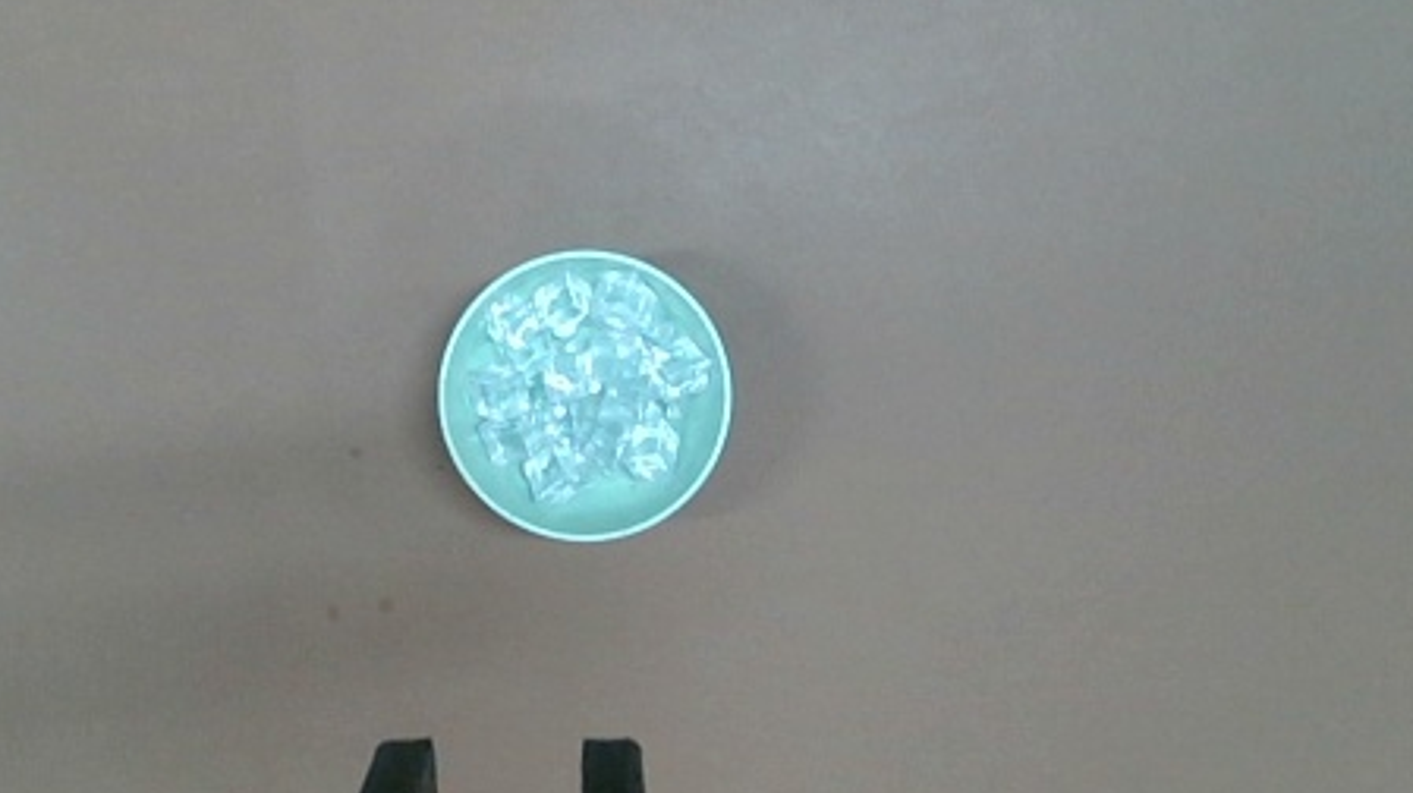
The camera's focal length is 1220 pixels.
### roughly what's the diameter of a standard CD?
About 12 cm.

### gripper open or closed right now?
The gripper is open.

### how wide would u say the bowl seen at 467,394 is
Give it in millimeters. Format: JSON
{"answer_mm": 136}

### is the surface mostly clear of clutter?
Yes, mostly clear.

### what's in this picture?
A round, light turquoise bowl of clear, ice-like chunks sits on a plain grey-brown surface, with two dark gripper tips at the bottom edge.

